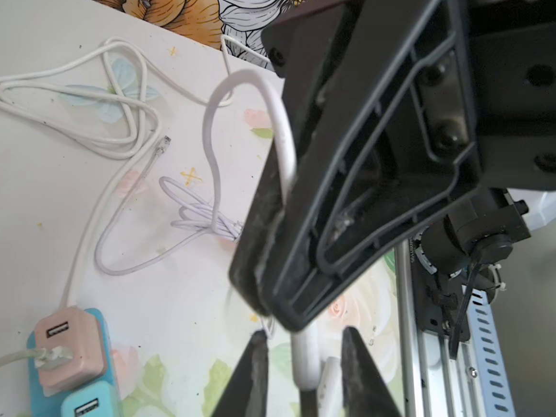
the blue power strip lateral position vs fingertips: Left: 18.2 cm.
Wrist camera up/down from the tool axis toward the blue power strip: Down.
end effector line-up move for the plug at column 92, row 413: Left: 13.3 cm, down: 13.0 cm.
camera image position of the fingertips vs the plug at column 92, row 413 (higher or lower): Higher.
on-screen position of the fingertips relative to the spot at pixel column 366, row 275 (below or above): Below.
